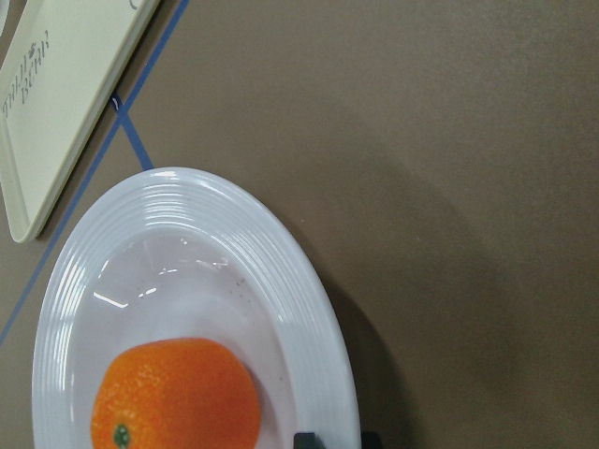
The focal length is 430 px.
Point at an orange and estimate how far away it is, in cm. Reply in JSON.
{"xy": [180, 393], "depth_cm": 16.2}
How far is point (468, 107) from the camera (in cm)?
16.4
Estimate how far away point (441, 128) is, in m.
0.170
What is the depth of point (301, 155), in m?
0.214
